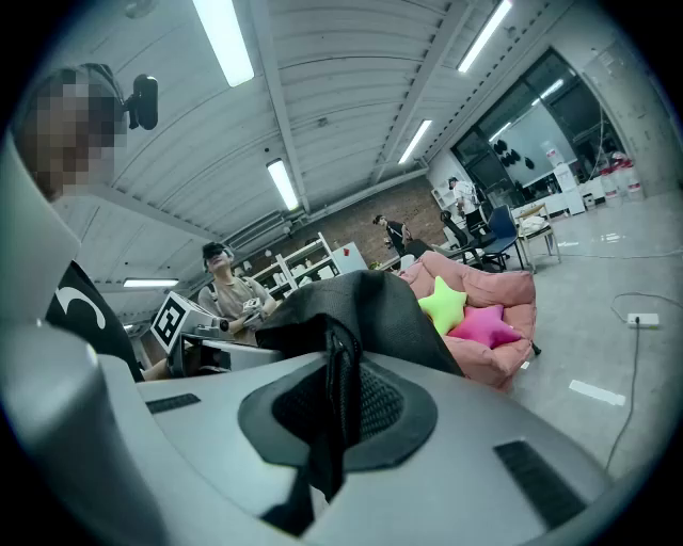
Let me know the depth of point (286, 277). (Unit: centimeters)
Close to 336.3 centimeters.

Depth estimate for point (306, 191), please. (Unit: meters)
It's about 3.304 meters away.

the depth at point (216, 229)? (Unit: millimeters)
I'd say 2690 millimeters.

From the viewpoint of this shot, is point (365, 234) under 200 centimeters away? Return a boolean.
false

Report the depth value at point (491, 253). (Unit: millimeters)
Close to 1533 millimeters.

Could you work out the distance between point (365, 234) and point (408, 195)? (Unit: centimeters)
190.2 centimeters or so.

